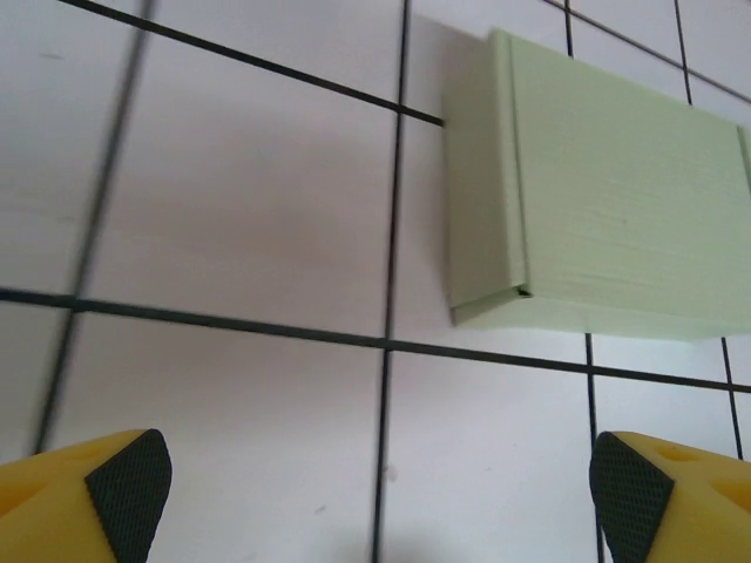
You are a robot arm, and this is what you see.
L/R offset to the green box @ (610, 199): Right by 0.088 m
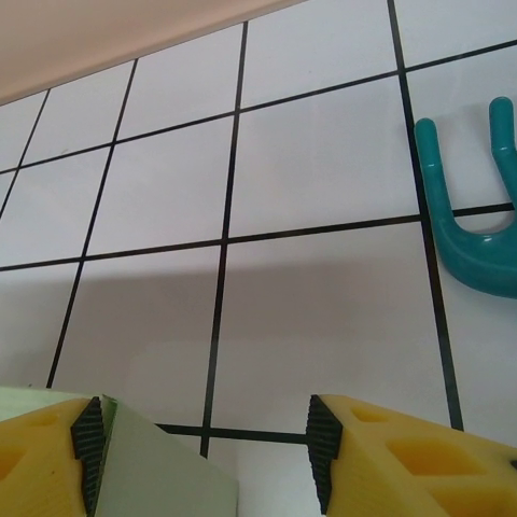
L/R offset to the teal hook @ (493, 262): Right by 0.117 m
